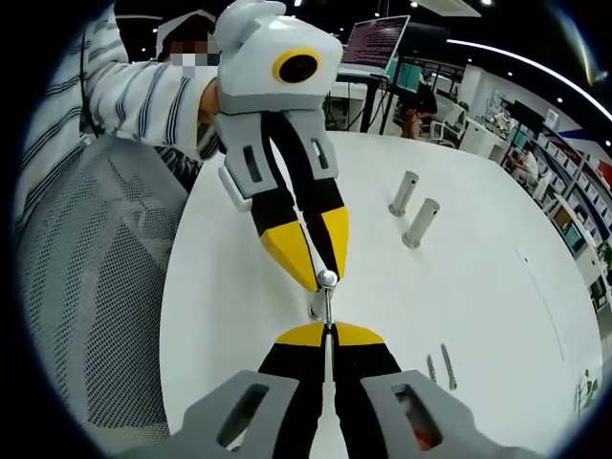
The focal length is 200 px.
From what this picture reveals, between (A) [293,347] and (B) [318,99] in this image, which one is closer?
(A) [293,347]

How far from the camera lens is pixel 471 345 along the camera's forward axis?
149mm

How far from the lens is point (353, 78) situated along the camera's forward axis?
465 mm

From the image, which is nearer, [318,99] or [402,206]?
[318,99]

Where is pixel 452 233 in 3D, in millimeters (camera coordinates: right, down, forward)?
(207, -1, 264)

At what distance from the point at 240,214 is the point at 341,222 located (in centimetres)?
16.3

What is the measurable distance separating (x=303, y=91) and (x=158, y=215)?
24.5 cm

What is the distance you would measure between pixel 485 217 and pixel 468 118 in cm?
362.1

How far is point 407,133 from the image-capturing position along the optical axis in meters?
1.761

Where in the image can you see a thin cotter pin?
[328,308]

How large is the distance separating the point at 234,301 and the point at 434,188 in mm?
385

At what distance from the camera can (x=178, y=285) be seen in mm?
170

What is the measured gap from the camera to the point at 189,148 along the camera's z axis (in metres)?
0.140

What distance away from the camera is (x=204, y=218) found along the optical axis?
0.237m

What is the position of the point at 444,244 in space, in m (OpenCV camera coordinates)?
(0.177, 0.014, 0.247)

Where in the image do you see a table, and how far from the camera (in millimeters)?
[404, 192], 249 millimeters

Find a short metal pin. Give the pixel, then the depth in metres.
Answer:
[326,280], 0.125 metres

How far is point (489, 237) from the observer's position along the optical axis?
27.2 cm

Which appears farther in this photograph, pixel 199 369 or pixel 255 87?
pixel 199 369

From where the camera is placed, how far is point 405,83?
124.4cm
